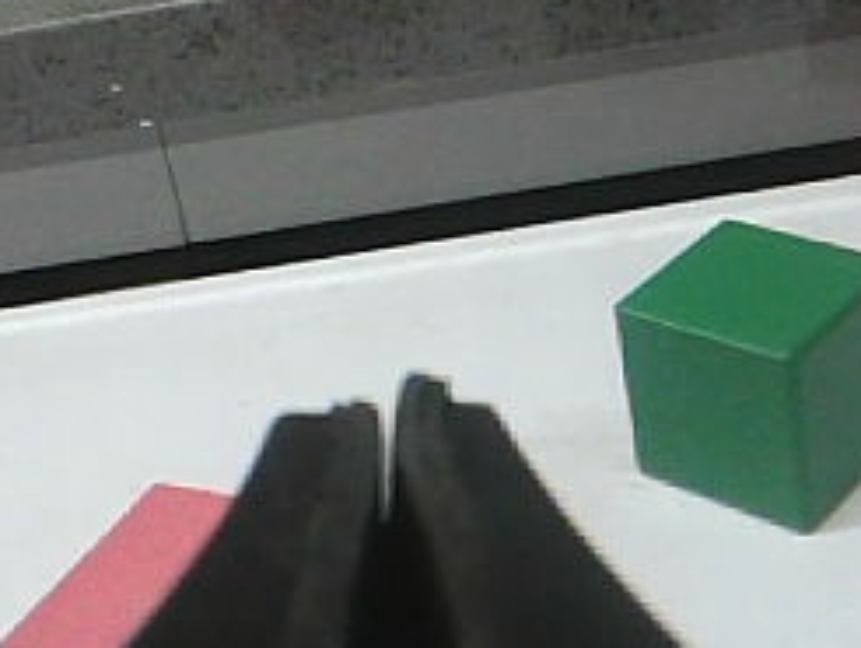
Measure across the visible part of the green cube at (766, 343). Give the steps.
Real size: about 6.6 cm
Edge pixels: (727, 501), (793, 236)
Size in pixels = sqrt((793 - 727)^2 + (501 - 236)^2) = 273 px
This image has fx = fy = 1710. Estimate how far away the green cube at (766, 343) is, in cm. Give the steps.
Distance from the camera = focal length * real size / size in pixels = 1710 * 6.6 / 273 = 41.3 cm
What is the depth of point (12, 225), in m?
0.576
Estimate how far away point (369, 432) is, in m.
0.119
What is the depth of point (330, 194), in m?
0.570
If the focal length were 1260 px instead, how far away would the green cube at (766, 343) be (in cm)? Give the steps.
Distance from the camera = focal length * real size / size in pixels = 1260 * 6.6 / 273 = 30.5 cm
